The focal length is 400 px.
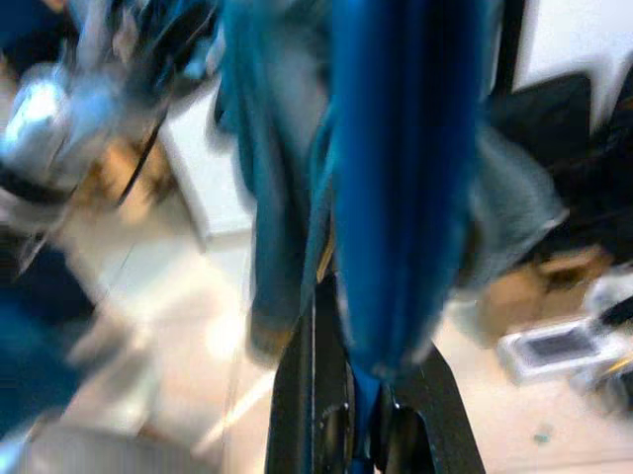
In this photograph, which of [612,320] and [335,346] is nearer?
[335,346]

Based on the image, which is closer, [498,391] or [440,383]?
[440,383]

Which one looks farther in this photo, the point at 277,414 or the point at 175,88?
the point at 175,88

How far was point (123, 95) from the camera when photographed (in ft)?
0.81

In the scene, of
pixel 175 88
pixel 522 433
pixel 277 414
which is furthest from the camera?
pixel 522 433

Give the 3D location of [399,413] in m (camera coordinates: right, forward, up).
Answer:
(0.014, 0.065, -0.030)

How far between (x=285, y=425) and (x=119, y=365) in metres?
0.80

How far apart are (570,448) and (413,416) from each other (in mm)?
1005

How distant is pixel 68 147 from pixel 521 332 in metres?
0.99

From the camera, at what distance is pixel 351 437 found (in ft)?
0.22

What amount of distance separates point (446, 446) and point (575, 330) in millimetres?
1070

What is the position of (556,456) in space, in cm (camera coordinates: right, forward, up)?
(49.6, 81.5, -47.0)

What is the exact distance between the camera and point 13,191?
0.29 metres

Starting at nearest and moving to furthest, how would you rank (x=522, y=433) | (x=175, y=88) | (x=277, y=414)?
(x=277, y=414) → (x=175, y=88) → (x=522, y=433)

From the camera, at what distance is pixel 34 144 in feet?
0.89

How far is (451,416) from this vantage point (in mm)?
66

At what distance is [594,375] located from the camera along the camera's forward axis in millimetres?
889

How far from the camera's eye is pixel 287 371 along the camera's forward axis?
70 mm

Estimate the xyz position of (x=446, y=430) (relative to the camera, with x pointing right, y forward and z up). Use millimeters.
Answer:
(21, 63, -32)

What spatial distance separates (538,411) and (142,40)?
1.01 metres

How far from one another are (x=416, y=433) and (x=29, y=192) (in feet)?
1.08

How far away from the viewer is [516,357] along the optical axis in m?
0.95

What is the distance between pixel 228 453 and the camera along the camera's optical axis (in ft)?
3.05
